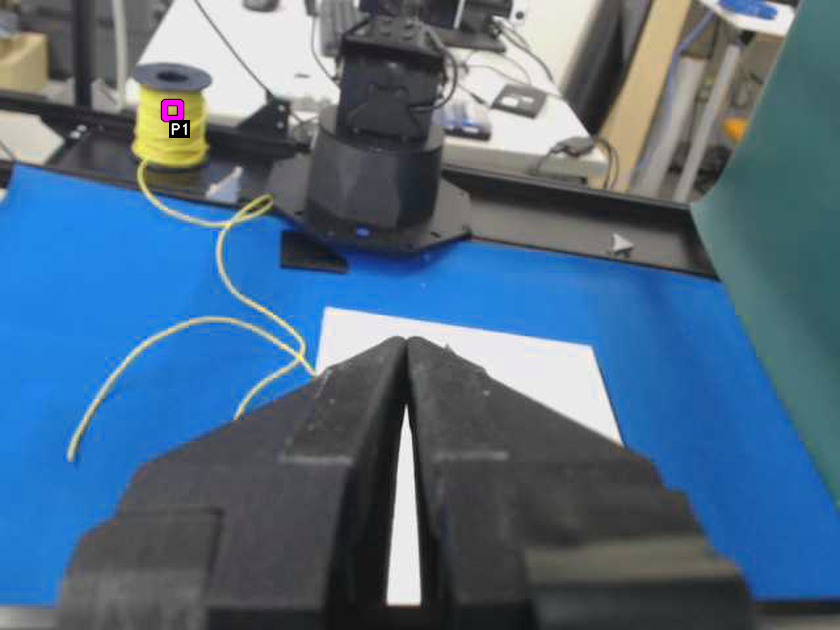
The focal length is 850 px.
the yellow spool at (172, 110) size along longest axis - 10.9 centimetres
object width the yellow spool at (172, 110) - 6.8 centimetres
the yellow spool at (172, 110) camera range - 83.8 centimetres
